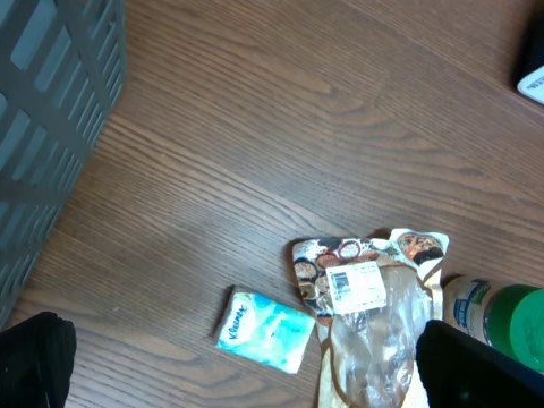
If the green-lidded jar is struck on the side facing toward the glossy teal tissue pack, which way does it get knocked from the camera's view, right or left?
right
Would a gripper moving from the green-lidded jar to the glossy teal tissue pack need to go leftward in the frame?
yes
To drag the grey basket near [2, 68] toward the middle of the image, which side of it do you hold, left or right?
right
